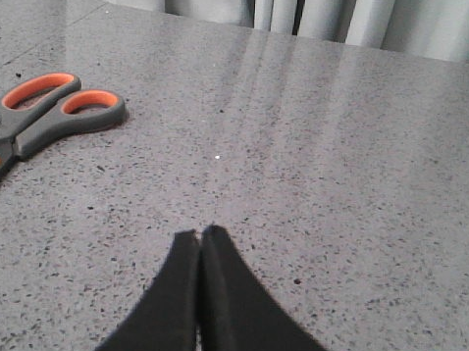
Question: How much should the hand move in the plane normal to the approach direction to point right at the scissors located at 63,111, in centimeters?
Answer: 8.8cm left, then 2.4cm down

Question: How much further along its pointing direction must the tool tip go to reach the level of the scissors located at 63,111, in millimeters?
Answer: 200mm

